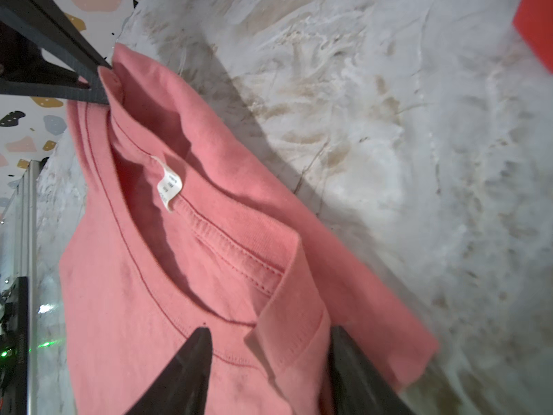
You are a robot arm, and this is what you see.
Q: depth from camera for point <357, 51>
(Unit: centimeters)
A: Approx. 13.0 centimeters.
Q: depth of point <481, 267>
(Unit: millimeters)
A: Approx. 91 millimeters.
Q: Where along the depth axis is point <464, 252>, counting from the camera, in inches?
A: Approx. 3.7 inches.
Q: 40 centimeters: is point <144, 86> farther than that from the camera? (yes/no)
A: No.
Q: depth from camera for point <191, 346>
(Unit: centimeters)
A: Approx. 8.0 centimeters.
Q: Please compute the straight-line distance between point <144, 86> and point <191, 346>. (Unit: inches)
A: Approx. 6.4 inches.
